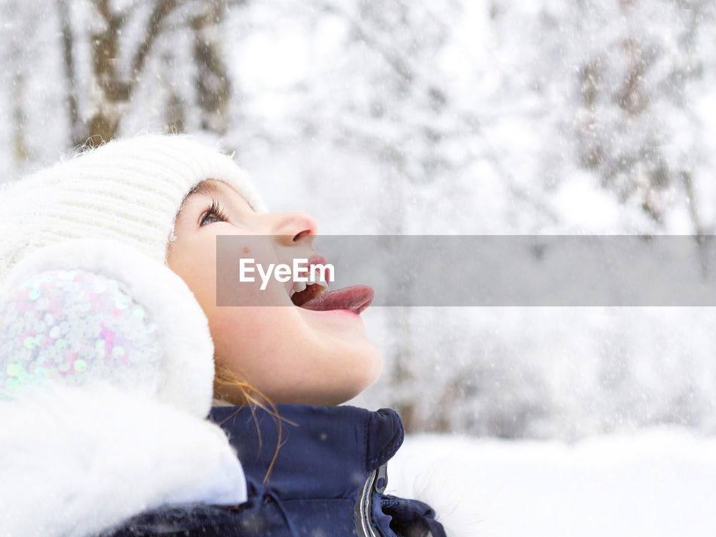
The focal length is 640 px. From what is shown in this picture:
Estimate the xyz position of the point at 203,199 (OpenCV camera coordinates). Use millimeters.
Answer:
(-229, -102, 942)

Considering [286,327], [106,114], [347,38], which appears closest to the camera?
[286,327]

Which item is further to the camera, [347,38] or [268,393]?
[347,38]

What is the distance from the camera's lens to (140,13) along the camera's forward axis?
3.53 metres

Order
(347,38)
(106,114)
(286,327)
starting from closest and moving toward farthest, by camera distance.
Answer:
1. (286,327)
2. (106,114)
3. (347,38)

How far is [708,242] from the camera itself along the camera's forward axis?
4507mm

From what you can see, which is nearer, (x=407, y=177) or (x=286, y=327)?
(x=286, y=327)

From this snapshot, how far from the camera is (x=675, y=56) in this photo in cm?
438

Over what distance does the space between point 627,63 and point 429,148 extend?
1.55 m

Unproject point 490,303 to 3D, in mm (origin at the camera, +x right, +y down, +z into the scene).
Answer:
(1047, 279, 5041)

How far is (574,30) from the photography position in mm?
4474

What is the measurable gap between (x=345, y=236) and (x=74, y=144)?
2073mm

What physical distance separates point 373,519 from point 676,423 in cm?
475

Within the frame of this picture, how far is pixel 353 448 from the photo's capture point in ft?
2.72

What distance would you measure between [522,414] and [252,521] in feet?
16.7

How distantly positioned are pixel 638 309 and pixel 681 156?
1190 millimetres

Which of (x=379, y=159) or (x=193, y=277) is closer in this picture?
(x=193, y=277)

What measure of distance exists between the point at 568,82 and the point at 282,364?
13.9 feet

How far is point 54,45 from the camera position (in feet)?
11.5

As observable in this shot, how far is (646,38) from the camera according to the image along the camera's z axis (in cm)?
437

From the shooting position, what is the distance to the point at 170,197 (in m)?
0.90

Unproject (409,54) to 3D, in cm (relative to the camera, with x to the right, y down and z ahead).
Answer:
(33, -139, 414)

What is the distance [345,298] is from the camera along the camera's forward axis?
104cm
